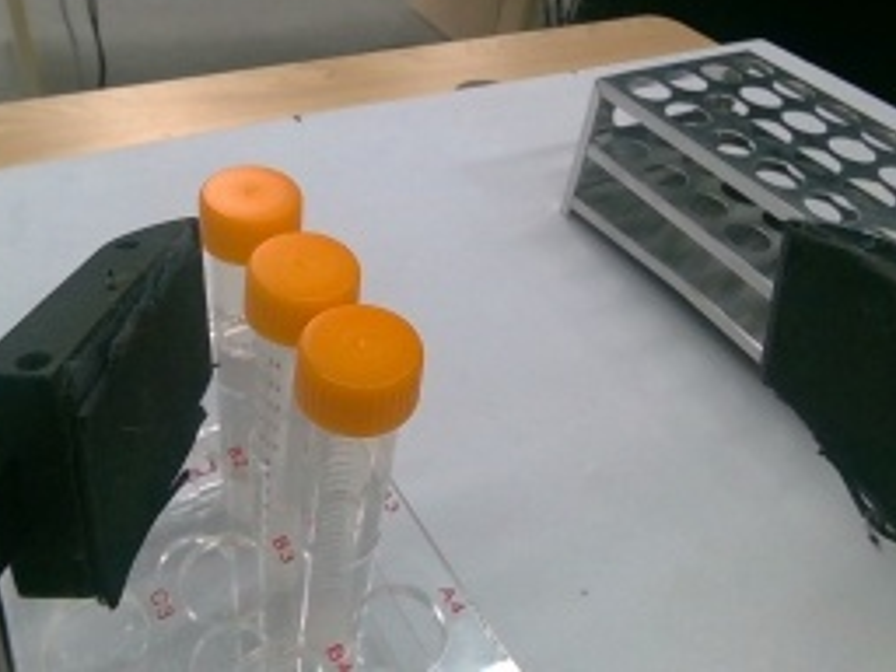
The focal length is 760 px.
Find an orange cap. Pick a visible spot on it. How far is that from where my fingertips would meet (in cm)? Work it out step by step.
Where the fingertips would meet: pixel (477, 265), depth ~ 11.2 cm
Orange cap: pixel (362, 358), depth ~ 12.1 cm
Forward = object depth - fingertip depth = 12.1 - 11.2 = 0.9 cm
Right of the fingertips ~ -1.7 cm
Down from the fingertips ~ 1.5 cm
Distance = sqrt(forward**2 + right**2 + down**2) = sqrt(0.9**2 + (-1.7)**2 + 1.5**2) = 2.4 cm
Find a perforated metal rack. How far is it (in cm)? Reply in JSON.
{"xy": [733, 148], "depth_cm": 30.4}
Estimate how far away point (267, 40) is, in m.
2.019
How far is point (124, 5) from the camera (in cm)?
210.7
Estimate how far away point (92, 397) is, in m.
0.067
